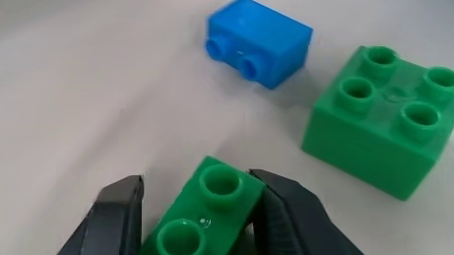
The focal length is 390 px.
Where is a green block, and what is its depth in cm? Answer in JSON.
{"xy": [382, 123], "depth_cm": 9.9}
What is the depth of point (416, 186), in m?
0.10
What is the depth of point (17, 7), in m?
0.19
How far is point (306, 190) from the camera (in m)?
0.08
